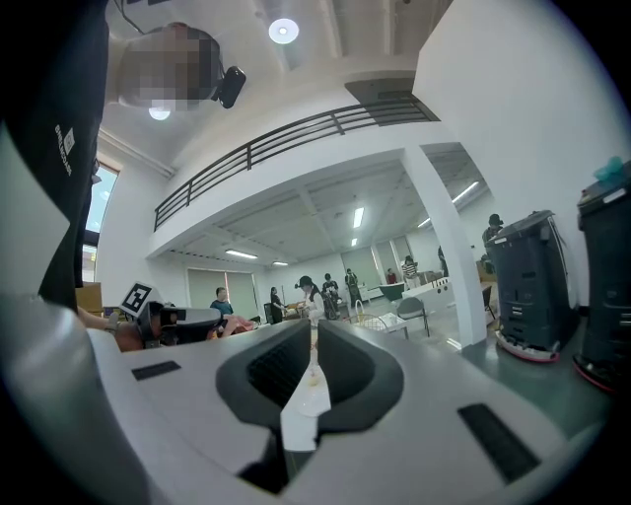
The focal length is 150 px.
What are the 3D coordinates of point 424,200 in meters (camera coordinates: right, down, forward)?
(1.263, -0.572, 1.484)

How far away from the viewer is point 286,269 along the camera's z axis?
18.333 feet

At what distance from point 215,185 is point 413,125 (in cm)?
321.4

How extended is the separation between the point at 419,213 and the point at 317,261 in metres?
4.070

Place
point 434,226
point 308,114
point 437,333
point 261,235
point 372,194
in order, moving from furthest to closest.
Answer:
point 261,235 > point 372,194 > point 308,114 > point 437,333 > point 434,226

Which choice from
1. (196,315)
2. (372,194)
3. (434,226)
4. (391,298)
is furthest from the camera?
(391,298)

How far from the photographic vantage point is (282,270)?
219.08 inches

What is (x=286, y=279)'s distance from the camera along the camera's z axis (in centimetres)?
550.6

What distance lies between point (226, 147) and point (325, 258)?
4.494 metres

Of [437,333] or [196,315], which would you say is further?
[437,333]

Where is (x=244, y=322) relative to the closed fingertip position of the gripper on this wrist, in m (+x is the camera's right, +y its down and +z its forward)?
(-2.361, 2.312, 4.167)

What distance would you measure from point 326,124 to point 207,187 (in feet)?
7.595

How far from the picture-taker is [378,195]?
297.2 cm

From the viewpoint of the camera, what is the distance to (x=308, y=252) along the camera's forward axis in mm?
5863

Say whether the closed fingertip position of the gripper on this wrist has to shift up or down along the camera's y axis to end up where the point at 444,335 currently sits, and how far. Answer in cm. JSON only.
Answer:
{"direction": "down", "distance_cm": 132.5}

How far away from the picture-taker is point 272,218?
9.754ft

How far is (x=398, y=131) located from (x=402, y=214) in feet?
10.901

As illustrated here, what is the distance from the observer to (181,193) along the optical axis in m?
2.422

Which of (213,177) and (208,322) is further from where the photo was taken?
(213,177)

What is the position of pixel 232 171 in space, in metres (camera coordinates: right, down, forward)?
(-1.448, -1.337, 2.173)

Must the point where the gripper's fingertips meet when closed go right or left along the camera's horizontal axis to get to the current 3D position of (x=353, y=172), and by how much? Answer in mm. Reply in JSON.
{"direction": "right", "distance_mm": 575}

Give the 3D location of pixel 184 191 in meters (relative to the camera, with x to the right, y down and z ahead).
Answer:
(-2.783, -1.212, 2.410)

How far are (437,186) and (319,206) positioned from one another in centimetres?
209.2

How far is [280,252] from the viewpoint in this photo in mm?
5111

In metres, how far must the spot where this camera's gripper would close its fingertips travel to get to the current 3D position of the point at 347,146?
2.008

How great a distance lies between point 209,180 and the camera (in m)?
2.267

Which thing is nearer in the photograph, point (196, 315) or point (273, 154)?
point (196, 315)
